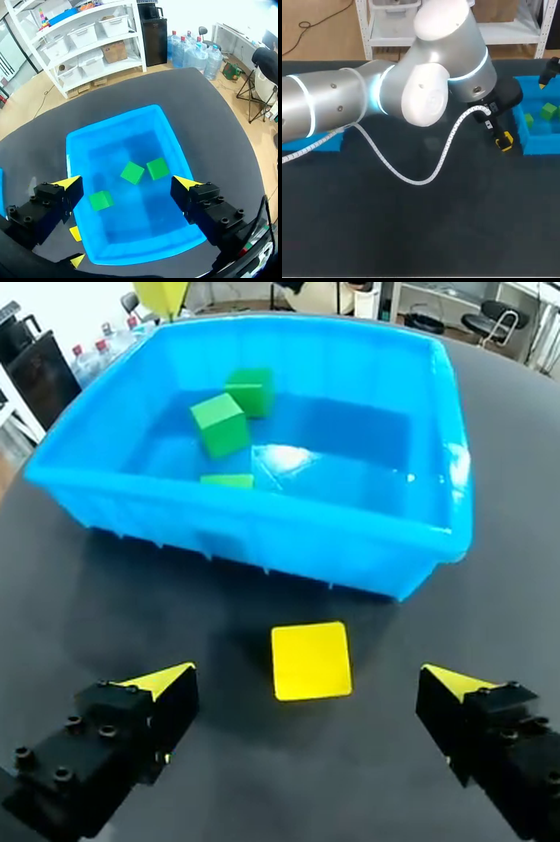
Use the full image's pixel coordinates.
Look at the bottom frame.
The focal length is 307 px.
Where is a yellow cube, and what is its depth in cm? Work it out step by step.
Pixel: (312, 661)
Endpoints: (272, 664), (350, 658)
Size in the image = sqrt((350 - 272)^2 + (664 - 658)^2) = 78 px
Real size: about 3.1 cm
Distance from the camera = focal length * real size / size in the image = 307 * 3.1 / 78 = 12.2 cm
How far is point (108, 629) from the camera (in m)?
0.153
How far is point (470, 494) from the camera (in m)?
0.101
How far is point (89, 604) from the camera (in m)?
0.160
